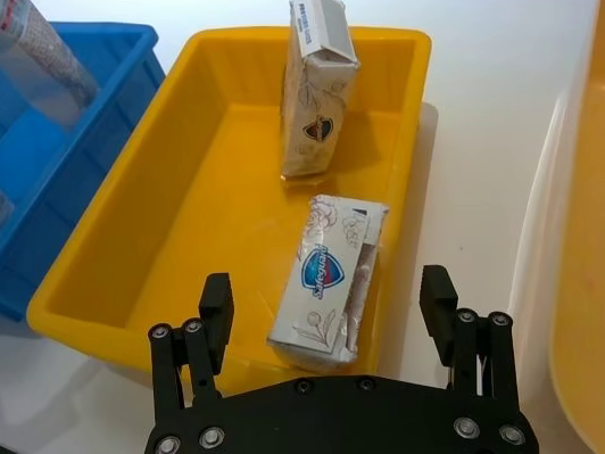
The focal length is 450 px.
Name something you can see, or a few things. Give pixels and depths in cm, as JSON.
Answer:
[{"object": "soap carton", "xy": [329, 270], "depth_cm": 16.9}]

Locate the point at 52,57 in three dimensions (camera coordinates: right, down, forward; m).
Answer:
(-0.181, -0.123, 0.322)

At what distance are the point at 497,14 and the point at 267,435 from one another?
42.6cm

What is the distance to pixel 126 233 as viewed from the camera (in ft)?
0.978

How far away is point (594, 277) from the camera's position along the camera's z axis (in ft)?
0.851

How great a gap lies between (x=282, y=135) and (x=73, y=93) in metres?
0.169

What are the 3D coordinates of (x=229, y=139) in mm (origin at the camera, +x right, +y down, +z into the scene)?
(-62, -74, 377)

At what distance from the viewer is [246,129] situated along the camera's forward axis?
37.9 centimetres

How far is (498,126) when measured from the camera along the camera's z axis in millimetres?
335

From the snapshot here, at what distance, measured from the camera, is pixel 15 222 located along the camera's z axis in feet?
0.880

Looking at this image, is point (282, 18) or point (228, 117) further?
point (282, 18)

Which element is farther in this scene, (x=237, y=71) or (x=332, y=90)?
(x=237, y=71)

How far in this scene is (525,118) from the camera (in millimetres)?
335

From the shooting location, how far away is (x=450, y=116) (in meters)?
0.349

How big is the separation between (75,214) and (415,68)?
25.0 centimetres

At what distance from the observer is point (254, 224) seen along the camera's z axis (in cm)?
32.4

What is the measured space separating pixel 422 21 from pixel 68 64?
30.9 cm

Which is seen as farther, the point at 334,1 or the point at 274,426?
the point at 334,1
